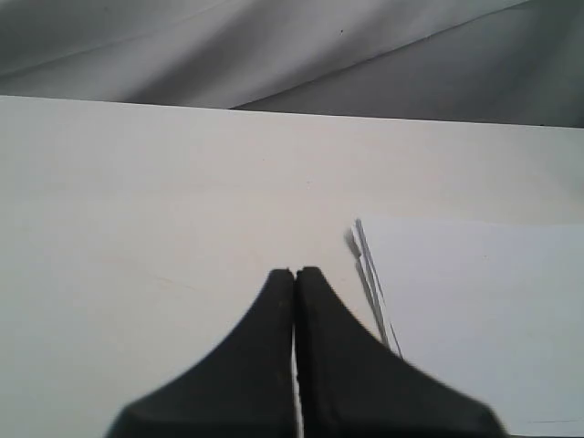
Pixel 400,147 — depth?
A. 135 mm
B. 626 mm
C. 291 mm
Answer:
B.
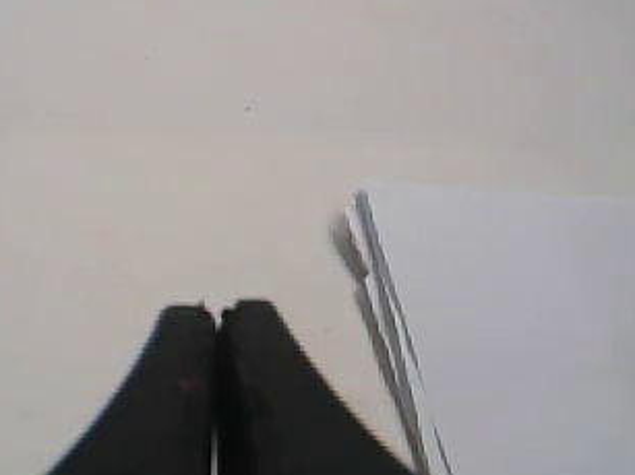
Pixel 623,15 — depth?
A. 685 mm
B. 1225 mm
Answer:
A.
